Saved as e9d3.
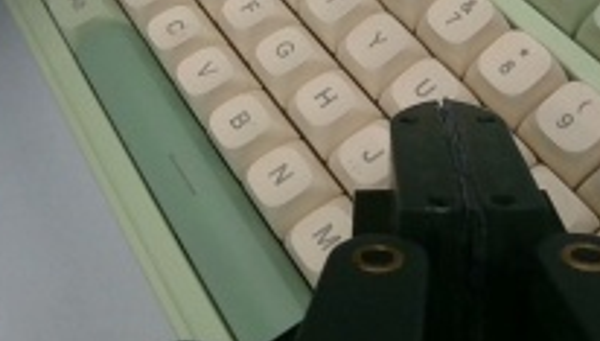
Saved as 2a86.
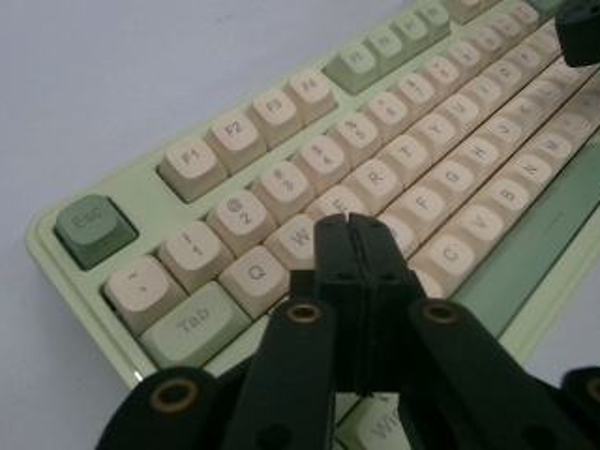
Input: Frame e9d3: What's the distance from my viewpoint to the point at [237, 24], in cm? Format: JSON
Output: {"value_cm": 16.9}
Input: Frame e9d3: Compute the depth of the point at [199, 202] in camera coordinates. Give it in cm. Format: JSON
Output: {"value_cm": 15.0}
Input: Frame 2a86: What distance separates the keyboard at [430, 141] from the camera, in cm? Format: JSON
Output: {"value_cm": 16.1}
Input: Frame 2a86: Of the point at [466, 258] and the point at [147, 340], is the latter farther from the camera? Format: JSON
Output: {"value": false}
